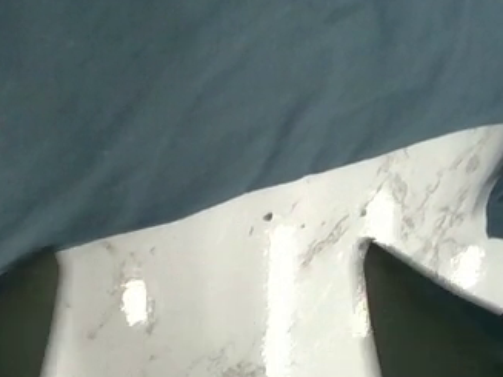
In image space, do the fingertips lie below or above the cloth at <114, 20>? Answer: Below
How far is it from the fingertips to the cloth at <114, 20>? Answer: Around 115 mm
